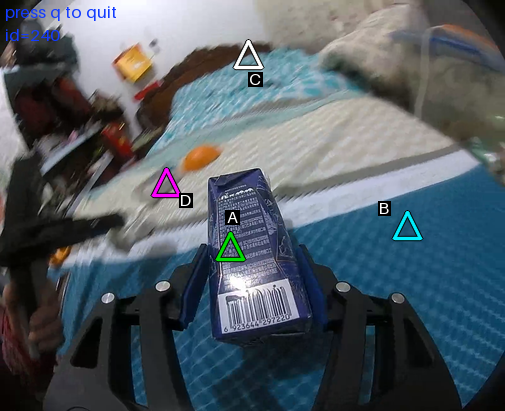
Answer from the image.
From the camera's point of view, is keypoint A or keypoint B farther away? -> keypoint B
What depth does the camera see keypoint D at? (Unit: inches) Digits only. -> 13.5
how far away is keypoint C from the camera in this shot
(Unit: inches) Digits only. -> 69.9
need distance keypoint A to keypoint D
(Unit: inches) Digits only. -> 11.7
